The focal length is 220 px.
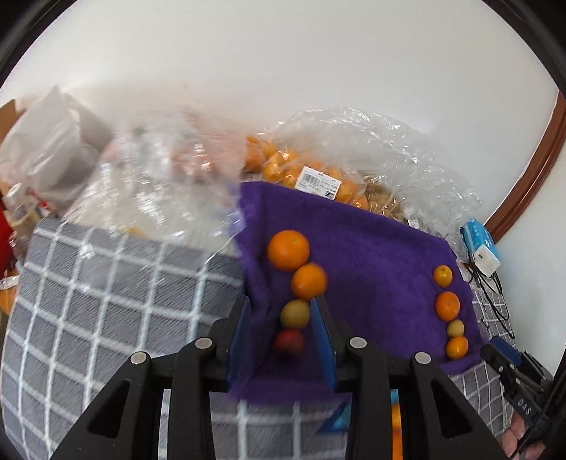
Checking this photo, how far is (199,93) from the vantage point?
0.30 metres

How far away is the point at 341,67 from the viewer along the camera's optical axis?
27.6cm

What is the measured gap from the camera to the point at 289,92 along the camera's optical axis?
310 mm

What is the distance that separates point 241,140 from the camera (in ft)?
0.89

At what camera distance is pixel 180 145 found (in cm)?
21.1

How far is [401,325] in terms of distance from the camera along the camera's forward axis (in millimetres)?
208

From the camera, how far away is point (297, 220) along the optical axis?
25.3 centimetres

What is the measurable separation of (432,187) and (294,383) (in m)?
0.40

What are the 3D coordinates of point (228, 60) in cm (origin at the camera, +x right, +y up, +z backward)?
(-8.5, 27.1, -26.7)

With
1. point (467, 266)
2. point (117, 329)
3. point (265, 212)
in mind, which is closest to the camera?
point (117, 329)

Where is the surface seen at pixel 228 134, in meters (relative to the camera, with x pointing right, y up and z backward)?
(-0.073, 0.132, -0.276)

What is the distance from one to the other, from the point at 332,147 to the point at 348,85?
0.392 ft

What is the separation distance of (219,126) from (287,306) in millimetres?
252

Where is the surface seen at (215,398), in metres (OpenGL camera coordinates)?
(-0.049, -0.121, -0.120)

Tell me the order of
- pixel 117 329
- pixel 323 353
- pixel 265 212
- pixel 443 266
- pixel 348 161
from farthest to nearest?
pixel 348 161 > pixel 443 266 > pixel 265 212 > pixel 117 329 > pixel 323 353

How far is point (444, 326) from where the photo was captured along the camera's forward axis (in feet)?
0.73

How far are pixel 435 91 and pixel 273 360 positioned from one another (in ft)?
1.59

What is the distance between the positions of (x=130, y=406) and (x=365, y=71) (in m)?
0.43

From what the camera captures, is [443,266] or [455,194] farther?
[455,194]

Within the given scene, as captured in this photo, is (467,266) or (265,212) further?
(467,266)

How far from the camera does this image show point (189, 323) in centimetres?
15.1

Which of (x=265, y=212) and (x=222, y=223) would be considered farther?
(x=265, y=212)

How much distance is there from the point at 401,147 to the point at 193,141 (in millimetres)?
278
